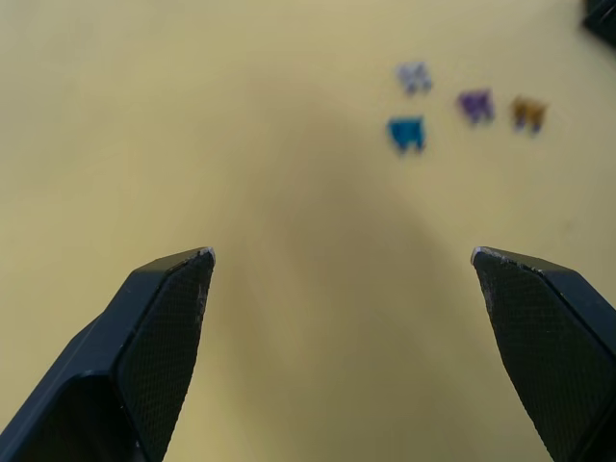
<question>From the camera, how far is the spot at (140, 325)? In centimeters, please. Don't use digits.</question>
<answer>six centimetres</answer>
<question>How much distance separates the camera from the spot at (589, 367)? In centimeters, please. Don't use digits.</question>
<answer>six centimetres</answer>
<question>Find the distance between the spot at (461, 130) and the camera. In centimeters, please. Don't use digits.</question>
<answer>twenty-two centimetres</answer>
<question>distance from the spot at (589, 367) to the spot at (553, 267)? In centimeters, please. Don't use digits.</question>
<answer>two centimetres</answer>
